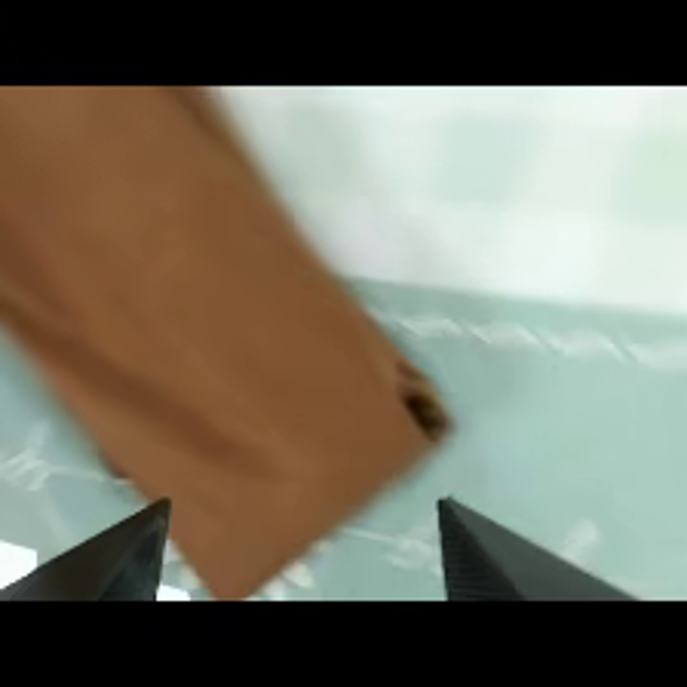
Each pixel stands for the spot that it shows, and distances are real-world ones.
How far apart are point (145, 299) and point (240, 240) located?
66mm

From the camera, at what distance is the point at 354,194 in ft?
1.141

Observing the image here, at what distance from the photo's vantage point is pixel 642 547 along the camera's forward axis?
1.091 feet

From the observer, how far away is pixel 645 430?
323mm

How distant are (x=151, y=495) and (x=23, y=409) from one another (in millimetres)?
110

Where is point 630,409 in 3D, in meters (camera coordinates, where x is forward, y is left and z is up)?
(0.324, -0.153, -0.013)

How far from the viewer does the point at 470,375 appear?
1.136 feet

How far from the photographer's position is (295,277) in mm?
366

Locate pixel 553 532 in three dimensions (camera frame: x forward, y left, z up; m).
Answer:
(0.346, -0.126, -0.074)

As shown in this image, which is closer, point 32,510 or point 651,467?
point 651,467

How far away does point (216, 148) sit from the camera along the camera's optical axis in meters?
0.366

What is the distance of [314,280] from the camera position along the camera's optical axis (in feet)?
1.191

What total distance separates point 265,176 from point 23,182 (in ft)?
0.483

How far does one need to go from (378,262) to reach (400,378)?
60mm

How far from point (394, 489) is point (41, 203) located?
25.6cm

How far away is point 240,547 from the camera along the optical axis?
1.322 ft

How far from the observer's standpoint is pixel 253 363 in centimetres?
38.3

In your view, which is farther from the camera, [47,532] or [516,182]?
[47,532]

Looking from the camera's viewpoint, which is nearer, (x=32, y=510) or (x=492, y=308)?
(x=492, y=308)

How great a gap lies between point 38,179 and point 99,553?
30.9 cm

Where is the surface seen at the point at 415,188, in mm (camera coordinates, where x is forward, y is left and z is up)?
(337, -56, 93)
